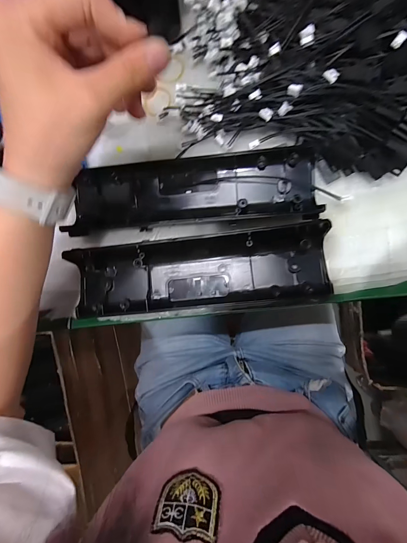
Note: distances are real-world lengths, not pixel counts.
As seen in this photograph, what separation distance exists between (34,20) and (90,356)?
0.663 m

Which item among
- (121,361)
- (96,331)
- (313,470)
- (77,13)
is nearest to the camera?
(77,13)

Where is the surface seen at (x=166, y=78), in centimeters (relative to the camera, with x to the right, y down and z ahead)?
(-4.0, -20.8, 30.0)

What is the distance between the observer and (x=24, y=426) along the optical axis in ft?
0.767

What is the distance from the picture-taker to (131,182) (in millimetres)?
289

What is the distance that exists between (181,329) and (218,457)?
10.76 inches

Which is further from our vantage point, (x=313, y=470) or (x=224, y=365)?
(x=224, y=365)

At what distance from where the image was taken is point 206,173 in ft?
0.936

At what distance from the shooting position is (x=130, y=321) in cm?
29.9

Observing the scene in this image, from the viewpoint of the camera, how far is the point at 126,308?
28.3cm

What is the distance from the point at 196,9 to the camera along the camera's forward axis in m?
0.283

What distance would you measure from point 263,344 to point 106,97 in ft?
1.411

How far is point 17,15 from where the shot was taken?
0.133 metres

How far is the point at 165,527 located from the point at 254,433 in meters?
0.118

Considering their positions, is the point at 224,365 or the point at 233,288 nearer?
the point at 233,288

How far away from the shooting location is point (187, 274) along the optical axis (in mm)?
286

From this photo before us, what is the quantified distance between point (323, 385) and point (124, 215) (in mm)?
352

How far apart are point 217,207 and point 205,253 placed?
0.049 metres

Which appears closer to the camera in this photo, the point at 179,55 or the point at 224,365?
the point at 179,55

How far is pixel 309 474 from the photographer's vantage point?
0.218 m

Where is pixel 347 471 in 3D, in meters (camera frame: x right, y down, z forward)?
(0.115, 0.160, 0.226)

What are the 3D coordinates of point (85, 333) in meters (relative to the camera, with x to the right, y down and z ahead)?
(-0.289, 0.150, 0.681)

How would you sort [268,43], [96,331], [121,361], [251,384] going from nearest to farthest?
[268,43], [251,384], [96,331], [121,361]
